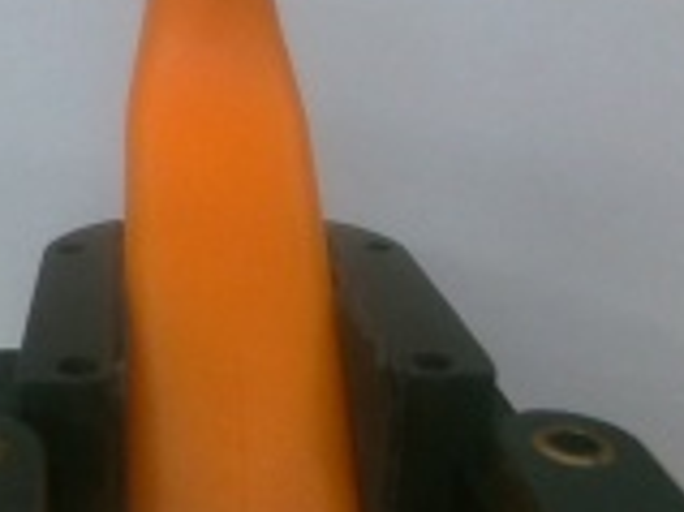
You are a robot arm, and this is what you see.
> Between pixel (333, 200) and pixel (638, 501), which is at greater depth?
pixel (333, 200)
> Tell me how far into the scene pixel (389, 385) sits, measured from the camera. Use mm.
79 millimetres
> Straight-line distance, pixel (552, 144) to pixel (389, 385) in mm?
151 millimetres
> Where along the depth axis is pixel (428, 148), counting from the camera in mm?
219 millimetres
